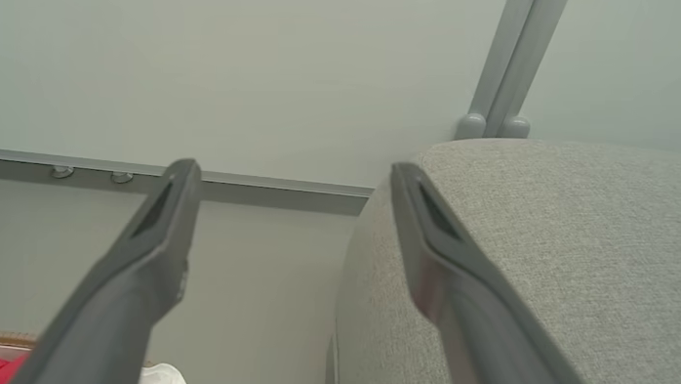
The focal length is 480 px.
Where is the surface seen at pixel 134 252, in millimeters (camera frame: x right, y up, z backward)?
(-35, -11, -80)

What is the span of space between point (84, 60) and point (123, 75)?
0.195 feet

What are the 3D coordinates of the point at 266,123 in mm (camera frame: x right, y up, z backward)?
(-113, 104, -723)

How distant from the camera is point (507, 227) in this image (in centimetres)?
35.3

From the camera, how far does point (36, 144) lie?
0.72 m

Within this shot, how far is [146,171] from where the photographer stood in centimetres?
76.2

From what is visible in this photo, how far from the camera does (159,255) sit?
0.08m

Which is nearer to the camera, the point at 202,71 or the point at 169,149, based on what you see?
the point at 202,71

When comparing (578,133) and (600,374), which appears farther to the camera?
(578,133)

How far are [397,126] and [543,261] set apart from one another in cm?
44.0

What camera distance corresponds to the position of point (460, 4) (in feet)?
2.07

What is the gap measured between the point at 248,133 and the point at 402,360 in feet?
1.60

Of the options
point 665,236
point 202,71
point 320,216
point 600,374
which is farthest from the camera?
point 320,216

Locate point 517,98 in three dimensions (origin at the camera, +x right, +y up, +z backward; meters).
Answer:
(0.256, 0.138, -0.721)

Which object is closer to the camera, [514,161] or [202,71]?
[514,161]

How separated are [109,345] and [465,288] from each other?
0.178 feet

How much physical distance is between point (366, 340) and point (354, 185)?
0.44 metres

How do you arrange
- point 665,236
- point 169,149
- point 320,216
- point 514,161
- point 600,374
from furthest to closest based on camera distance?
1. point 320,216
2. point 169,149
3. point 514,161
4. point 665,236
5. point 600,374

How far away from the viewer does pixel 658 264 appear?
0.33 m

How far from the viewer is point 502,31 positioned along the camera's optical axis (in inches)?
26.09

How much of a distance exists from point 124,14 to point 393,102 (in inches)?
15.89

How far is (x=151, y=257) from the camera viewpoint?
8.0 centimetres

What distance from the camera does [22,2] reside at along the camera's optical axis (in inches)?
22.66
